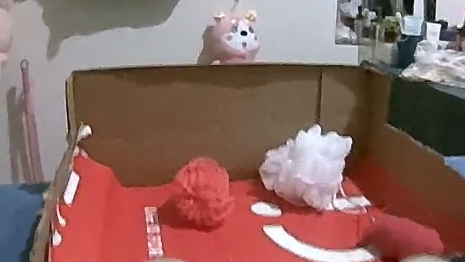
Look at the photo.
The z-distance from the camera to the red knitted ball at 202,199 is 42.2 cm.
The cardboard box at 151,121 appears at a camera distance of 49.7 cm.
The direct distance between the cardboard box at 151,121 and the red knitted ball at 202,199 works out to 12.7 cm.
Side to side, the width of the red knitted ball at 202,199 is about 5.9 cm.
